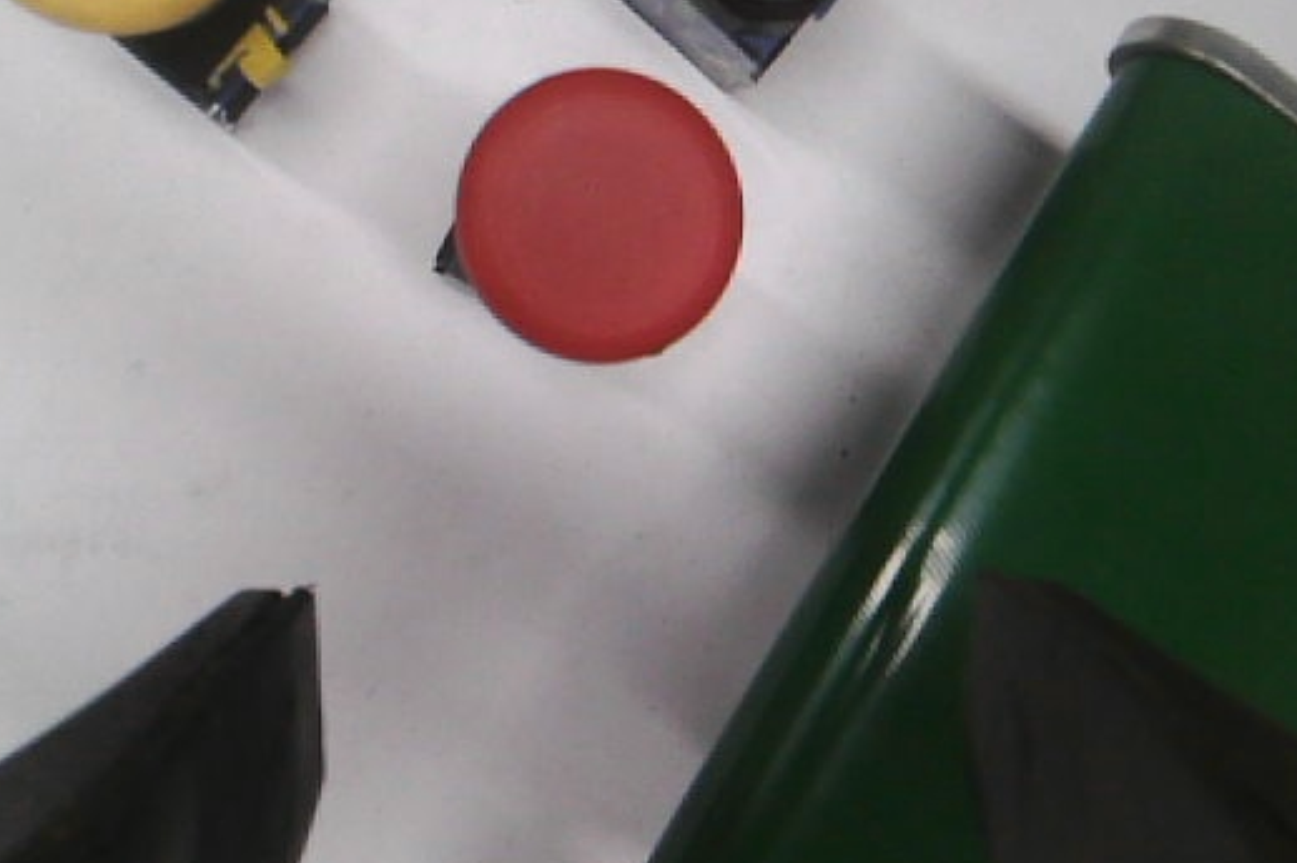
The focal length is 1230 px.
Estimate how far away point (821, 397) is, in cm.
24.3
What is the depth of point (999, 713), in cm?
11.5
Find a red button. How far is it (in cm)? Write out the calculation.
Position in the image: (600, 194)
Edges: (499, 316), (701, 113)
Apparent span = sqrt((701 - 499)**2 + (316 - 113)**2) = 286 px
Real span ~ 3.8 cm
Depth = focal length * real span / apparent span = 1230 * 3.8 / 286 = 16.3 cm
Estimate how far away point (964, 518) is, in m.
0.18
